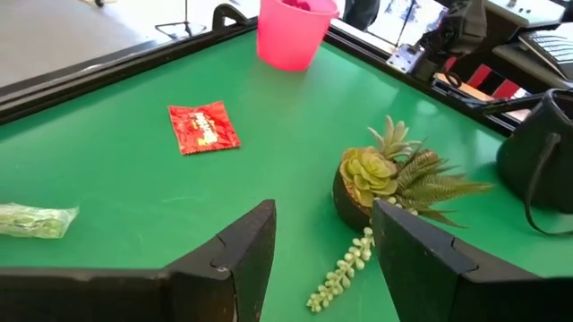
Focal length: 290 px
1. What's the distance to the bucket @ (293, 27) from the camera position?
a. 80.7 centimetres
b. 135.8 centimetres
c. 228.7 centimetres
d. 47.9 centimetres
d
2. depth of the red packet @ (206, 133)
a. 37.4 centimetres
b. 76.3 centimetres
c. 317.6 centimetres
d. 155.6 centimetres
a
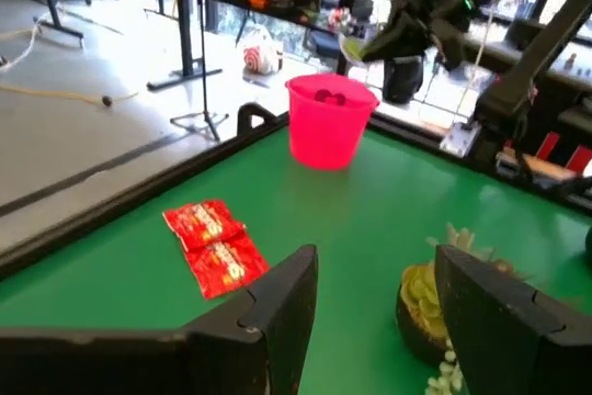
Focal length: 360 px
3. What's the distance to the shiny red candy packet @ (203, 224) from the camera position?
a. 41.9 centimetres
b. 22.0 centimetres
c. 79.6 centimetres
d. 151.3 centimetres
a
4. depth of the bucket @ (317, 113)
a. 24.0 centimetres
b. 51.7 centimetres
b
